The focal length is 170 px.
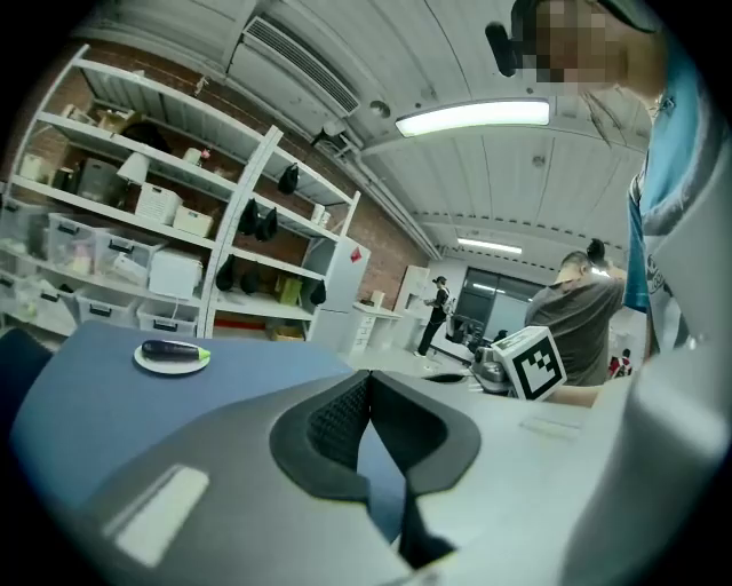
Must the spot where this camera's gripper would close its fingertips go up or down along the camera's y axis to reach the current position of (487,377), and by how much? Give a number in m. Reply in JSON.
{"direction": "down", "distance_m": 0.049}

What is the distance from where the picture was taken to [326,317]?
6.091 ft

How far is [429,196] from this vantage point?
264.3 cm

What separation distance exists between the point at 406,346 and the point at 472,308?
2160 mm

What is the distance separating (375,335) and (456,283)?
9.361 ft

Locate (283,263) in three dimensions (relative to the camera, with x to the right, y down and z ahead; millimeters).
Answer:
(-715, -200, 1349)

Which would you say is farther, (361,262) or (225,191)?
(361,262)

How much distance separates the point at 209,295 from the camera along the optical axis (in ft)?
3.113

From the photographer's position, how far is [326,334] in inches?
75.62

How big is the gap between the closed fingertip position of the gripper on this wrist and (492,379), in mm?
143

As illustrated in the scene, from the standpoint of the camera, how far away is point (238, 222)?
986mm

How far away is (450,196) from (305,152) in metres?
2.172

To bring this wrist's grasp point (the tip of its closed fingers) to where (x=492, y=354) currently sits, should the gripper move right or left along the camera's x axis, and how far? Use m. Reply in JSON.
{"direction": "right", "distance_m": 0.150}

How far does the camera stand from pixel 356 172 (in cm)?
200.4

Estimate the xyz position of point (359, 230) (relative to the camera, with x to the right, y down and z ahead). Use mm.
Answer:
(-147, -921, 2701)

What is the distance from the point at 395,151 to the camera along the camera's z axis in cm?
189.0

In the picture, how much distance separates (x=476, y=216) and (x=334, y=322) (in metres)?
2.893

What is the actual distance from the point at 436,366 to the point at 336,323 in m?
2.264

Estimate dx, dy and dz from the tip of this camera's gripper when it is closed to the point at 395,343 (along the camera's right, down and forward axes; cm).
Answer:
(57.1, 118.4, 356.5)

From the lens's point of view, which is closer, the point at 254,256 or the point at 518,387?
the point at 518,387

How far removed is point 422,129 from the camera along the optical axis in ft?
3.610

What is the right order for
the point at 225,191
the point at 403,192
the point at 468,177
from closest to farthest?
the point at 225,191 → the point at 468,177 → the point at 403,192

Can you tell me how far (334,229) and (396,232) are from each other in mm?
1974

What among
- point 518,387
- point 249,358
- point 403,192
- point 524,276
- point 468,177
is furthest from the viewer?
point 524,276

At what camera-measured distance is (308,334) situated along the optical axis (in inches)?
66.75

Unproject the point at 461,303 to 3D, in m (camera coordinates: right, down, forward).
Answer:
(2.512, 0.438, 4.355)

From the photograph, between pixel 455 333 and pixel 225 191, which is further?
pixel 455 333
